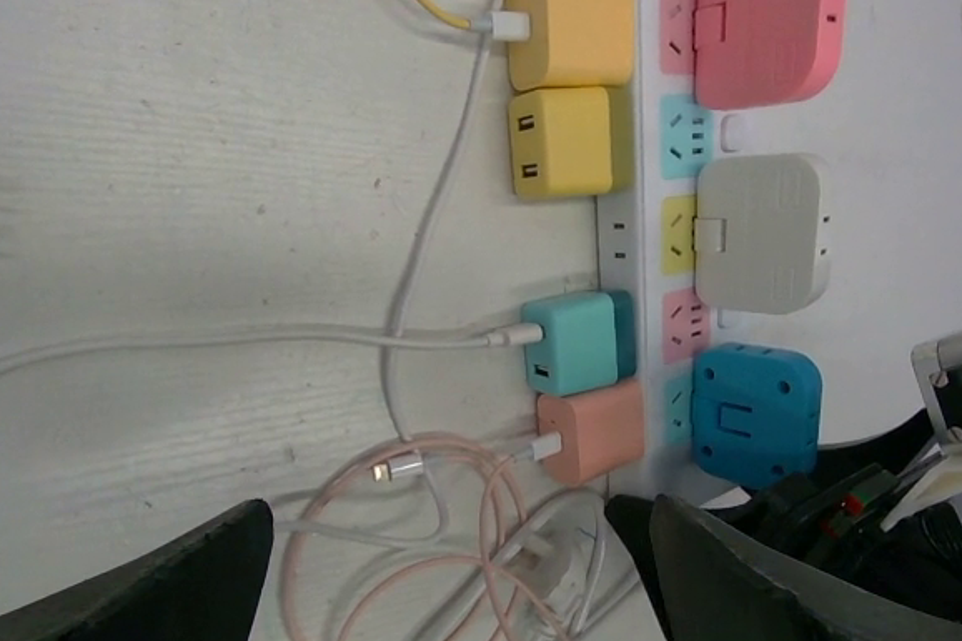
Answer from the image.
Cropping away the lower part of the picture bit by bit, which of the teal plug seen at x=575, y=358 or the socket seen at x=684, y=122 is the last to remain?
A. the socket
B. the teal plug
A.
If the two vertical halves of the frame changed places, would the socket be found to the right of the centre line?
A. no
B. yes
A.
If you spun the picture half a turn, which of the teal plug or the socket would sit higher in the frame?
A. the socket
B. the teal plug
B.
